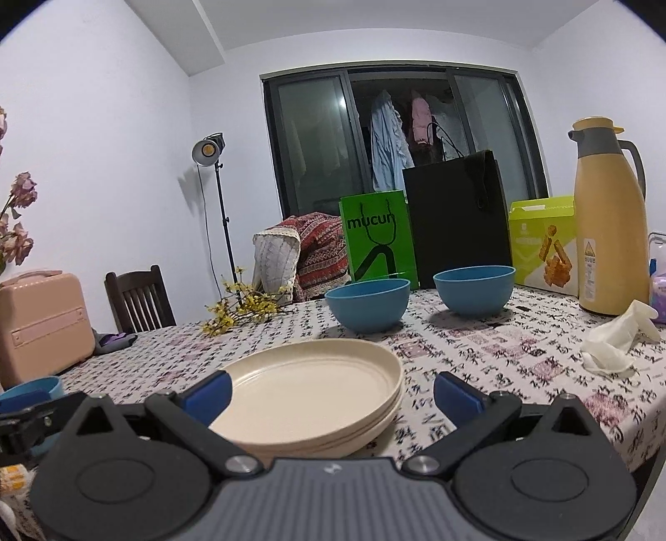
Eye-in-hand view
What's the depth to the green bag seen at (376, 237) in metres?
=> 0.82 m
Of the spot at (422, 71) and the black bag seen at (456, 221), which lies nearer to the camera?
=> The black bag seen at (456, 221)
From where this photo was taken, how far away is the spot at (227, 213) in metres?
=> 2.10 m
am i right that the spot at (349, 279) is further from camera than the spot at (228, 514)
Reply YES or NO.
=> YES
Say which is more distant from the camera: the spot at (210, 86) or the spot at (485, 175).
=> The spot at (210, 86)
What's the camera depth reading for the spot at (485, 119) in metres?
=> 2.24 m
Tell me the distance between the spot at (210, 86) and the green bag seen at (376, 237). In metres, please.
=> 2.30 m
